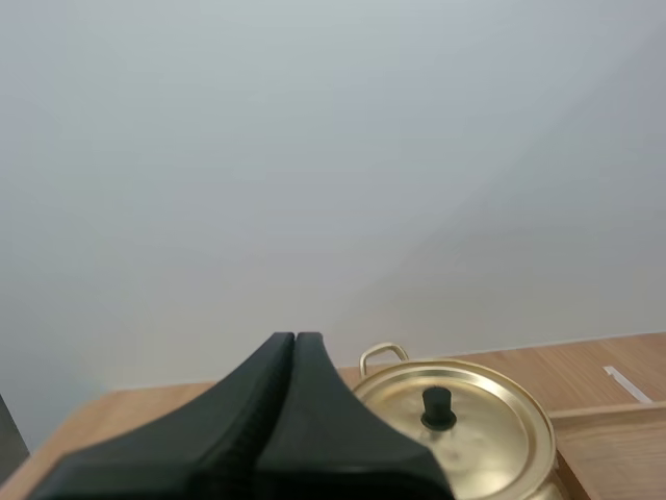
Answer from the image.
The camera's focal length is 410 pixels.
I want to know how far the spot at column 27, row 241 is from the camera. About 478 mm
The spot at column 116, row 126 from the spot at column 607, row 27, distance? About 528 mm
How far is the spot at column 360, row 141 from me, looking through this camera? About 447 mm
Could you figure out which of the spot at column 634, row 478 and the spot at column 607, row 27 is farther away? The spot at column 607, row 27
